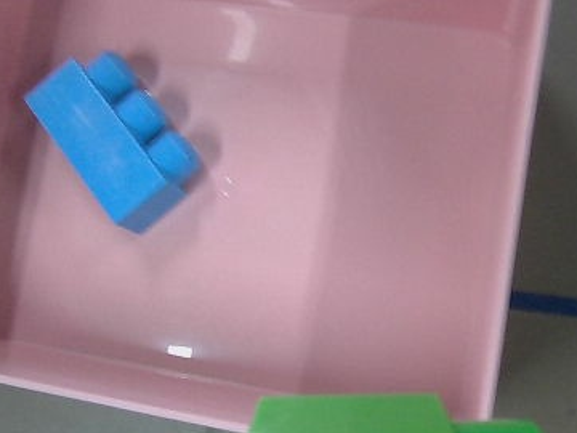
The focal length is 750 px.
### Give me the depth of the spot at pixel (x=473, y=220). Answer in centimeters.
Looks like 40.8 cm.

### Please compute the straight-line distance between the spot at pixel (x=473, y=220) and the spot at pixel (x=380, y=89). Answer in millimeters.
Just about 94 mm.

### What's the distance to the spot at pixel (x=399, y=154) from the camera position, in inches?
Around 16.7 in.

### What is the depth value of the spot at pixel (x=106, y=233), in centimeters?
45.6 cm.

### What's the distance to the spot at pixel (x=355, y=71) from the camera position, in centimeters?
It's roughly 44.1 cm from the lens.

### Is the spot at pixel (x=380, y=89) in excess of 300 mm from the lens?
Yes

